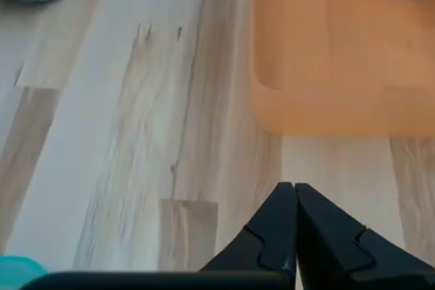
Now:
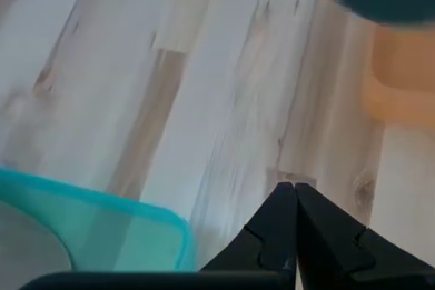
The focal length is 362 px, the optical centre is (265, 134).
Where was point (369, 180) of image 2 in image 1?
hidden
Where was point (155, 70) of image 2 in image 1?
[20, 109]
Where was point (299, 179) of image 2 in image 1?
[198, 205]
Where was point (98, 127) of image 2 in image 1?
out of view
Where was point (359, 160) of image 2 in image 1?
[261, 176]
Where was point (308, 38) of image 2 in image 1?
[195, 62]
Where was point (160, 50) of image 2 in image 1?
[26, 88]
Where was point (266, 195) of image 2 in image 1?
[163, 229]
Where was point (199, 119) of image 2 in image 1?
[77, 157]
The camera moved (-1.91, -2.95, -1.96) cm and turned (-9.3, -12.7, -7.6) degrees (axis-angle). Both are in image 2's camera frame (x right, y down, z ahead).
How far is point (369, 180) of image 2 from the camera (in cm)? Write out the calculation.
Same point in image 1: hidden, so can't triangulate
Depth ~ 27.8 cm
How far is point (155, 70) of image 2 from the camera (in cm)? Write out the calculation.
Same point in image 1: (20, 109)
Lens distortion: small
Without the rotation = (20, 109) rotated by (9.3, 12.7, 7.6) degrees = (126, 30)
Disparity in y = 30 - 70 = -40 px
Pixels from centre = 30 - 134 = -104 px
Depth = (focal length * move down - pixels from centre * move ahead) / disparity = (362 * (-2.95) - (-104) * (-1.96)) / (-40) = (-1067.9 - 203.84) / (-40) = -1271.74 / (-40) = 31.8 cm
